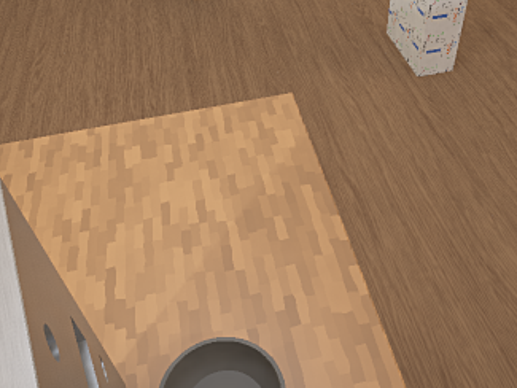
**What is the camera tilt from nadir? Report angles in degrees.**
44°

